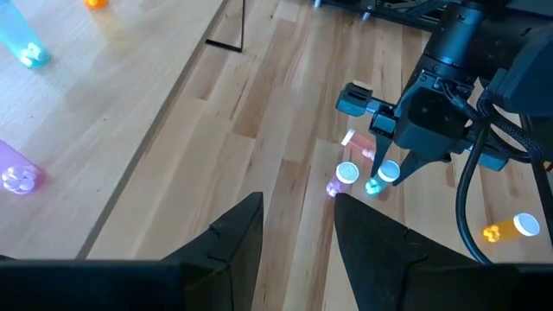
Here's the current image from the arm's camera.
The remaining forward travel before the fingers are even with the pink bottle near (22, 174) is 7.3 cm.
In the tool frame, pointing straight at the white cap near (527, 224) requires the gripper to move down.
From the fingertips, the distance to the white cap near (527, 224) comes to 37.8 cm.
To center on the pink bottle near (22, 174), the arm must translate left.
